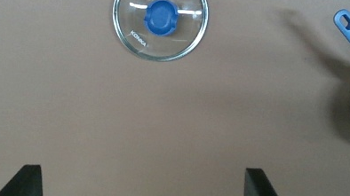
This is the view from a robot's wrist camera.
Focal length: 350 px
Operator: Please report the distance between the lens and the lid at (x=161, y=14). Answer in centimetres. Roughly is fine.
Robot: About 57cm
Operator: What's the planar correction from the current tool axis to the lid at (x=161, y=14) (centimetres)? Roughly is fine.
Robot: 0cm right, 10cm up
